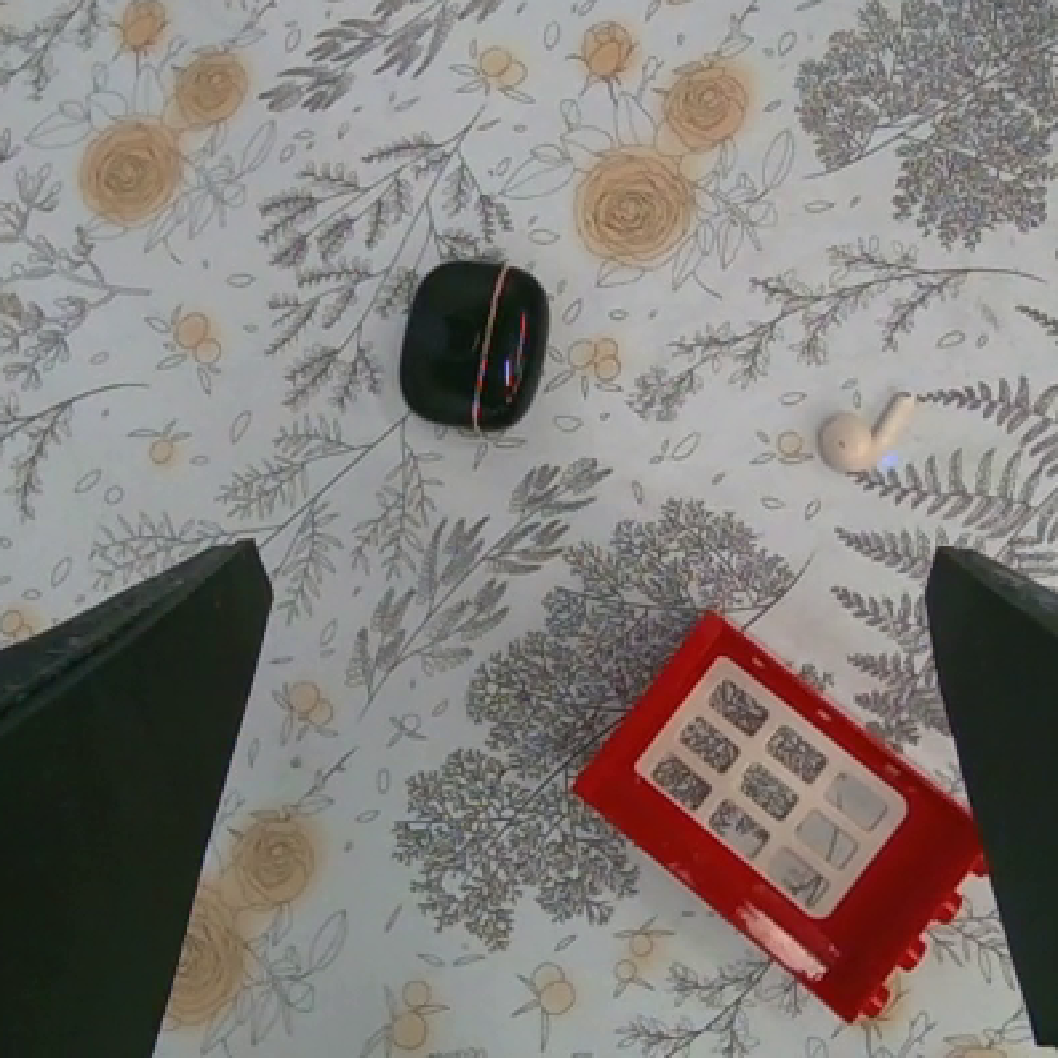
<question>How wide does the black charging case measure? Tell me briefly.</question>
<answer>Best guess: 45 mm.</answer>
<question>Find the distance between the red block and the camera. Tell me briefly.</question>
<answer>Close to 339 mm.</answer>
